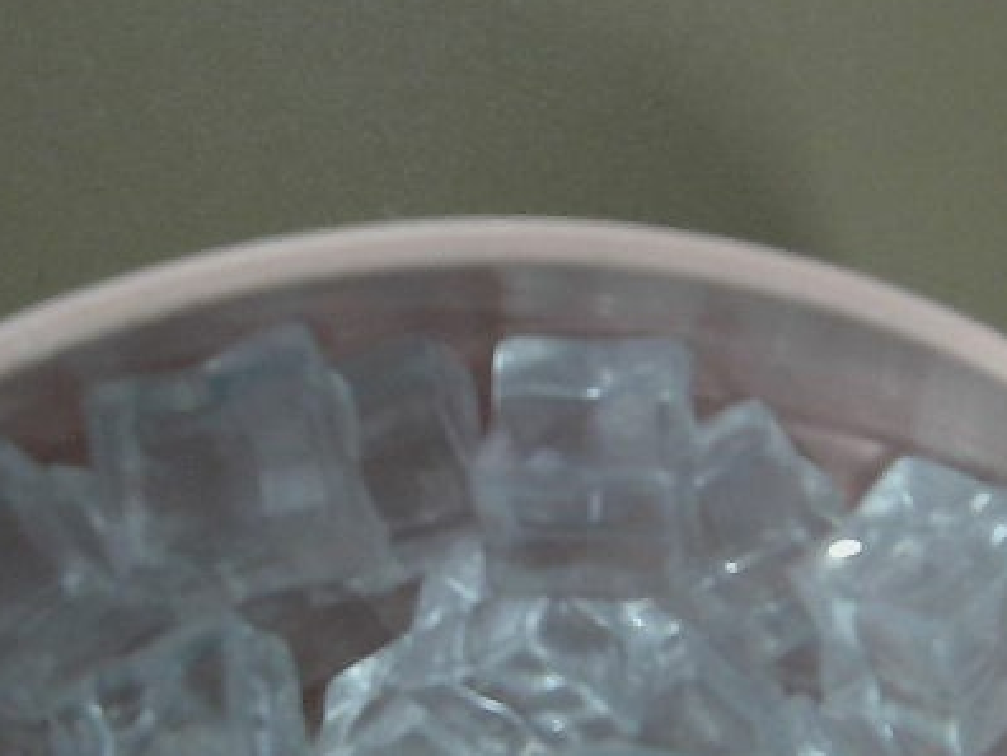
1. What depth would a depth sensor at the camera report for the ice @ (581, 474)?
12.9 cm.
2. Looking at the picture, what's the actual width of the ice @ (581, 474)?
2.4 cm.
